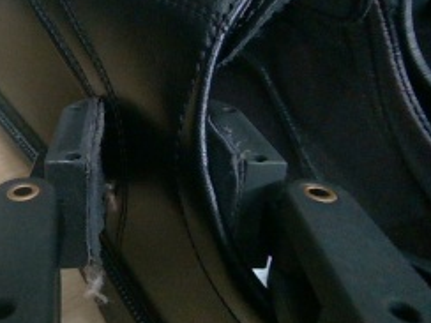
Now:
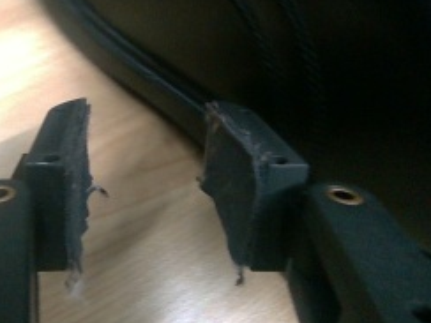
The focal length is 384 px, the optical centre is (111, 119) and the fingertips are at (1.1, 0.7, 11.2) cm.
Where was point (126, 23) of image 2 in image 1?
[5, 86]
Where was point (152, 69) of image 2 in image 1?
[19, 129]
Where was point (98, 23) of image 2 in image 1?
out of view
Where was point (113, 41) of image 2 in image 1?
out of view
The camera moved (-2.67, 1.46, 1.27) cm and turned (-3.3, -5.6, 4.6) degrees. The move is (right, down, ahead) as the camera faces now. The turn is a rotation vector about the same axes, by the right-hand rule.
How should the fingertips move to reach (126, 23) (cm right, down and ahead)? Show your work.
In image 1: (5, 86)
Lens distortion: small
With the camera's turn undone = (5, 86) rotated by (3.3, 5.6, -4.6) degrees = (41, 72)
Shift in x = 41 − 126 = -85 px
Pixels from centre = 41 − 111 = -70 px
Depth = (focal length × move right − pixels from centre × move ahead) ÷ shift = (384 × (-2.67) − (-70) × 1.27) ÷ (-85) = (-1025.28 − (-88.9)) ÷ (-85) = -936.38 ÷ (-85) = 11.0 cm
Right of the camera = (x − centre x) × depth ÷ focal length = (126 − 111) × 11.0 ÷ 384 = 0.4 cm
Down from the camera = (y − centre y) × depth ÷ focal length = (23 − 119) × 11.0 ÷ 384 = -2.8 cm
From the fingertips = (right, down, depth) − fingertips = (0.4, -2.8, 11.0) − (1.1, 0.7, 11.2) = (-0.7, -3.5, -0.2) cm
Between the fingers? no
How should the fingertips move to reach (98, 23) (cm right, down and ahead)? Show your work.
In image 1: out of view, so can't triangulate
Depth ≈ 12.5 cm
Right of the camera = (x − centre x) × depth ÷ focal length = (98 − 111) × 12.5 ÷ 384 = -0.4 cm
Down from the camera = (y − centre y) × depth ÷ focal length = (23 − 119) × 12.5 ÷ 384 = -3.1 cm
From the fingertips = (right, down, depth) − fingertips = (-0.4, -3.1, 12.5) − (1.1, 0.7, 11.2) = (-1.5, -3.8, 1.3) cm
Between the fingers? no
